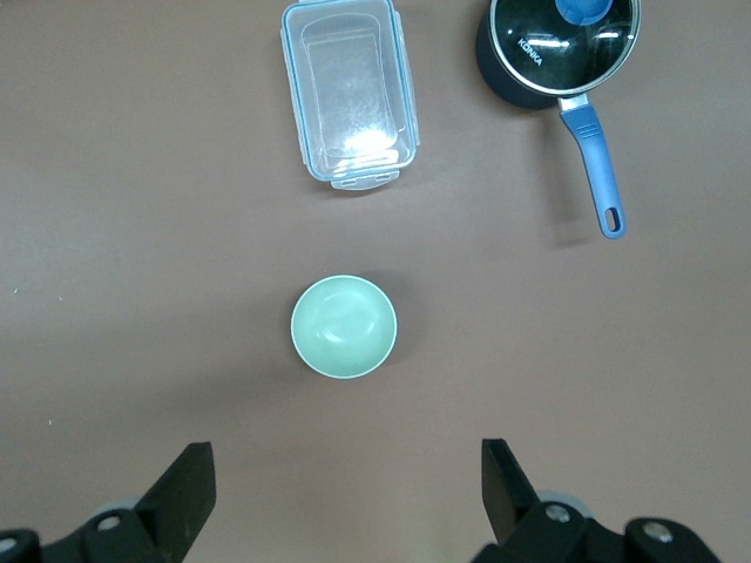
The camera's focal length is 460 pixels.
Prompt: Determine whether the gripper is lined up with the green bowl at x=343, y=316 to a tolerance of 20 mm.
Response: no

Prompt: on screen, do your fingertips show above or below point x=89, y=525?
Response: above

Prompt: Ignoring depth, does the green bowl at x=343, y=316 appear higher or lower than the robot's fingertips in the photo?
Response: higher

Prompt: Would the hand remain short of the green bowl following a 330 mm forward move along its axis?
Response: yes

